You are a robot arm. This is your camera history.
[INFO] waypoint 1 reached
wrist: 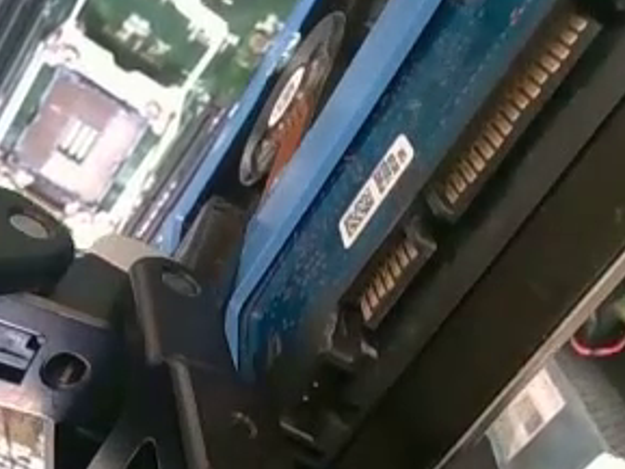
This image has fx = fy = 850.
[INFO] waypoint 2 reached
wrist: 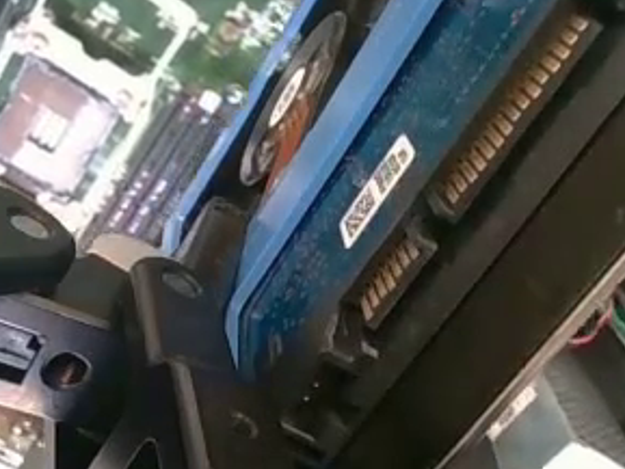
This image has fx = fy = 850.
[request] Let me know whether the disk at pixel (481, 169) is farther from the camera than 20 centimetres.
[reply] no
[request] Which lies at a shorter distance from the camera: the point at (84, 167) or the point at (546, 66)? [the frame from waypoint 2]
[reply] the point at (546, 66)
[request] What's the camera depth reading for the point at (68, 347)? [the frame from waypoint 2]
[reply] approximately 10.0 centimetres
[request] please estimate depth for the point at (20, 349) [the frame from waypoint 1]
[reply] approximately 9.8 centimetres
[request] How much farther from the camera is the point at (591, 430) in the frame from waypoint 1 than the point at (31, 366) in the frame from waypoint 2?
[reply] 26.8 centimetres
